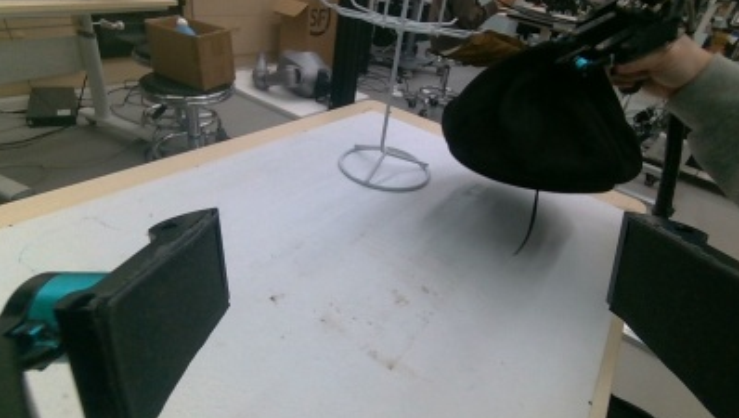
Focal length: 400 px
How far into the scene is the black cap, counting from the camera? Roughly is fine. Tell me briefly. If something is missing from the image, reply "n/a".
Somewhere near 429 millimeters.
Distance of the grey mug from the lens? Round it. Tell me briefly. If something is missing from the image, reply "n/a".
n/a
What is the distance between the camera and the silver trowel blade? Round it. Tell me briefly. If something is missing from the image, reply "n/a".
n/a
